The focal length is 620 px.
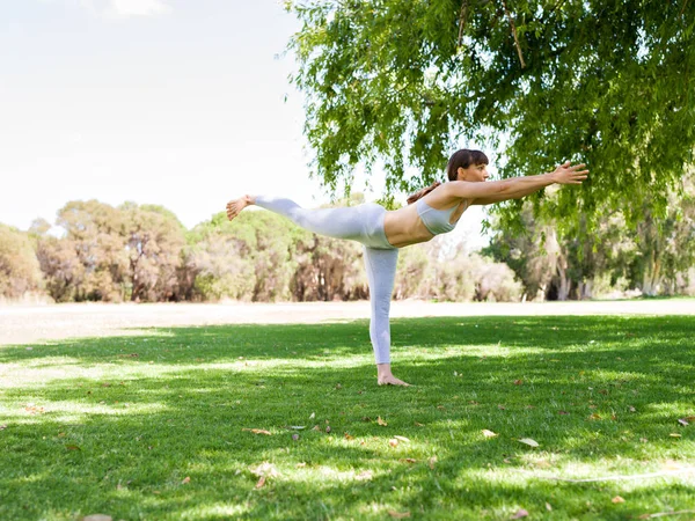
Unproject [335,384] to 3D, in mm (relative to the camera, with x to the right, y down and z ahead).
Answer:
(-126, 1286, 6449)

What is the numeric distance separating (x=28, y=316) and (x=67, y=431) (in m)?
25.6

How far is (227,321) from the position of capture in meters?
23.1

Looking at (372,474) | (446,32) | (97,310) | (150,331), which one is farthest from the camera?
(97,310)

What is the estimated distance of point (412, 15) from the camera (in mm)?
9453

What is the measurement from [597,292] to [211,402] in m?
62.2

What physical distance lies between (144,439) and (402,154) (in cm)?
994

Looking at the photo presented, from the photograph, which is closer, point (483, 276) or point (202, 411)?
point (202, 411)

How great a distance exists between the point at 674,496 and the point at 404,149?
10800 mm

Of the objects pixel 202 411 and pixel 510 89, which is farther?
pixel 510 89

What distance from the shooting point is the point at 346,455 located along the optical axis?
351cm

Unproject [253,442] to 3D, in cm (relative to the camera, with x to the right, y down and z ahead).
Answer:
(-58, 113, 386)

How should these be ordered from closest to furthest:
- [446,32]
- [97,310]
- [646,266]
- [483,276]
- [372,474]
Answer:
1. [372,474]
2. [446,32]
3. [97,310]
4. [646,266]
5. [483,276]

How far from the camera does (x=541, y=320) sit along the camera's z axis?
744 inches

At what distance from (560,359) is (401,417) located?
173 inches

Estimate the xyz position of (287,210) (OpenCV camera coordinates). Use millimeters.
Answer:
(-569, -481, 5957)

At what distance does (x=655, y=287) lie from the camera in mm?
46062

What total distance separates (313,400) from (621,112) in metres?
8.24

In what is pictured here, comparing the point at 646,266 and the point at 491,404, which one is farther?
the point at 646,266

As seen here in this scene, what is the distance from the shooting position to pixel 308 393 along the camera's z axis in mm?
5922

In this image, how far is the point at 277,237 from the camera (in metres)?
62.1

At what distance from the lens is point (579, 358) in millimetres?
8281

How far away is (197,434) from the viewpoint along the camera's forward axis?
4.14 metres
